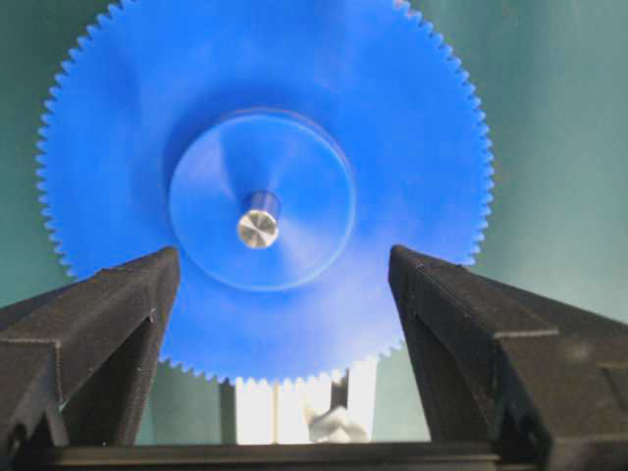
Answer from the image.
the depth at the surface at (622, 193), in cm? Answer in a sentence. The depth of the surface at (622, 193) is 26.9 cm.
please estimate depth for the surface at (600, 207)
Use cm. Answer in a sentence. The surface at (600, 207) is at a depth of 27.1 cm.
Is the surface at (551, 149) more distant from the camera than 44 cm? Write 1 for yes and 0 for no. 0
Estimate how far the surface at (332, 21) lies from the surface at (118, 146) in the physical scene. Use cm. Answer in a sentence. The distance of the surface at (118, 146) from the surface at (332, 21) is about 7.4 cm.
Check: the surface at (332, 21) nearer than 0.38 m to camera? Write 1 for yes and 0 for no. 1
